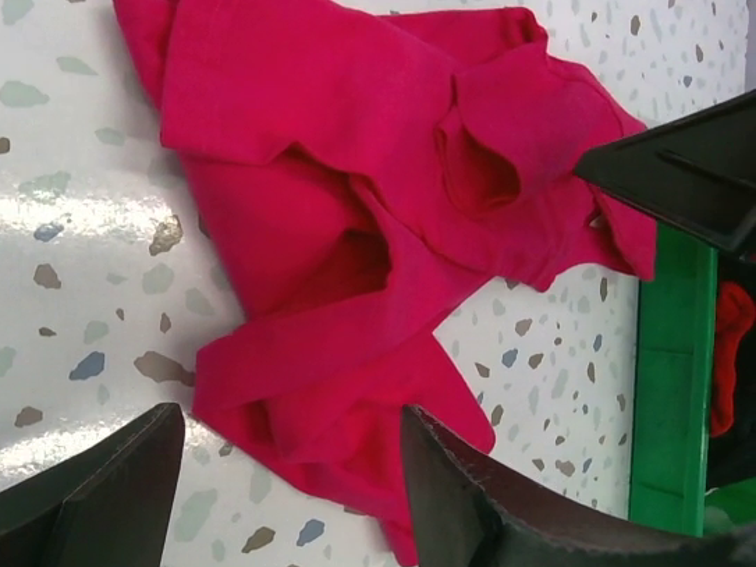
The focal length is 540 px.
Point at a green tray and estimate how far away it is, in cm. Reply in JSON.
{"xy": [677, 305], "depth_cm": 45.7}
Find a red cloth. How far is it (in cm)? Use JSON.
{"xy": [376, 160], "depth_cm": 24.2}
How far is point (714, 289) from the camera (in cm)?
43.2
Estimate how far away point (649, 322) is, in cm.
48.1
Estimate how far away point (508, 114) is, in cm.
32.8
